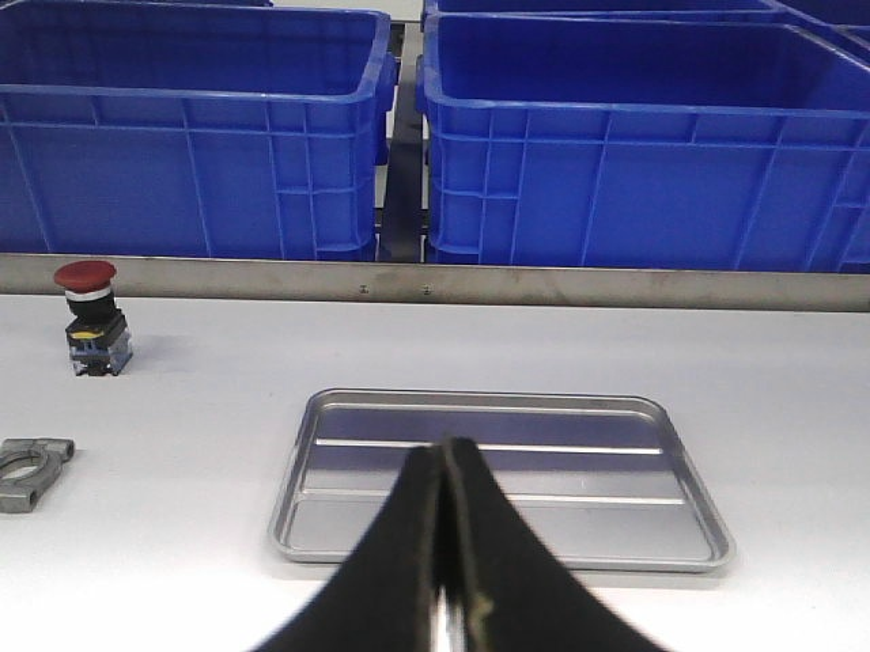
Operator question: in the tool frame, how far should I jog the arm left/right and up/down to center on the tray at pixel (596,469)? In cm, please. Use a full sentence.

In gripper coordinates, pointing the fingers straight at the tray at pixel (596,469) calls for a shift of 9.4 cm to the right and 15.9 cm down.

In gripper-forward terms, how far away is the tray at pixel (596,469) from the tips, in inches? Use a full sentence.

The gripper's remaining advance to be level with the tray at pixel (596,469) is 9.7 in.

